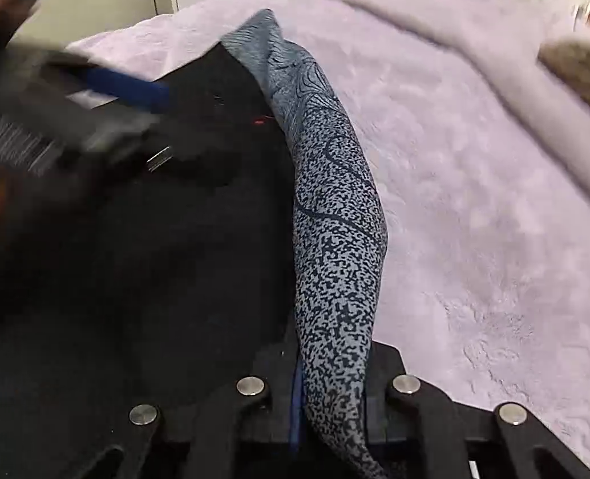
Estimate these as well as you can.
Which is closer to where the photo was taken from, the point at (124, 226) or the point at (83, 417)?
the point at (83, 417)
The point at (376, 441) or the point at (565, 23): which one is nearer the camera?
the point at (376, 441)
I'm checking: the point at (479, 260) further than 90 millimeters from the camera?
yes
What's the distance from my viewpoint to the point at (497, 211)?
224 millimeters
